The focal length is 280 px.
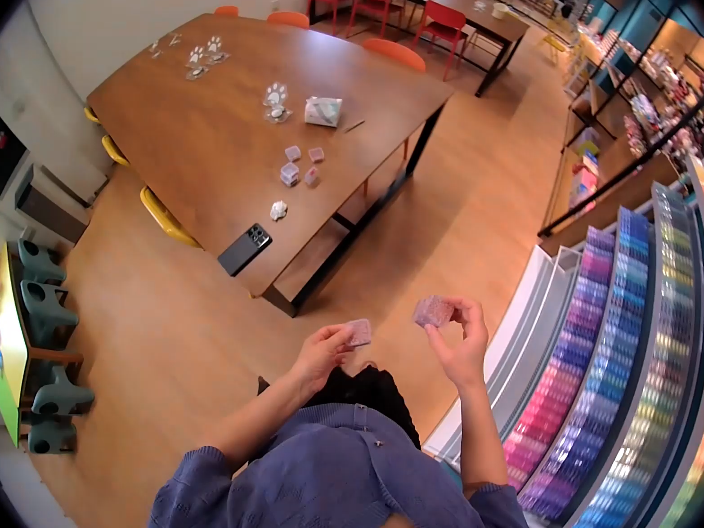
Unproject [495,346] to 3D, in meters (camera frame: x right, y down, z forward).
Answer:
(0.804, 0.468, 1.362)

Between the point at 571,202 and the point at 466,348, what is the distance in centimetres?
194.8

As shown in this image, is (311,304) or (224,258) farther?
(311,304)

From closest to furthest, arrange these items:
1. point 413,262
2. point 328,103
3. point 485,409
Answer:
point 485,409 → point 328,103 → point 413,262

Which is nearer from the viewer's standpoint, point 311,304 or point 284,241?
point 284,241

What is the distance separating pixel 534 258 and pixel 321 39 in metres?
1.751

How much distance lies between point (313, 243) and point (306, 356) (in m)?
1.193

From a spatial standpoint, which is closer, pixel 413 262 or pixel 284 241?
pixel 284 241

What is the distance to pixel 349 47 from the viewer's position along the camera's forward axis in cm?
96.9

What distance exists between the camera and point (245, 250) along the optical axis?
28.68 inches

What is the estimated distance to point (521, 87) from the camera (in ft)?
6.624

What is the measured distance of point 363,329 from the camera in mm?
456

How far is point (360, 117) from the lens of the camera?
3.001ft

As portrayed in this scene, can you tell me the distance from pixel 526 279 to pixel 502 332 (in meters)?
0.390

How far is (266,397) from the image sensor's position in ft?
1.194

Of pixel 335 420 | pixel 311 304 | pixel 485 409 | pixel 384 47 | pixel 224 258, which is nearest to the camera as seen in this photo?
pixel 485 409

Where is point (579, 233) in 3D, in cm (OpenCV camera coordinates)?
(139.2, -18.4, 126.2)

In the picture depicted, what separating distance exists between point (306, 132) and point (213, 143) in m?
0.334

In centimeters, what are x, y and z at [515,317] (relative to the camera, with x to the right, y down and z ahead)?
(97.1, 32.3, 142.1)

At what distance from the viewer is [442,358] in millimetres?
353

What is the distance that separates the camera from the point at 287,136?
845mm

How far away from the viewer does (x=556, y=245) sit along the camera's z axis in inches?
54.15

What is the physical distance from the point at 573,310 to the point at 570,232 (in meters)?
0.590
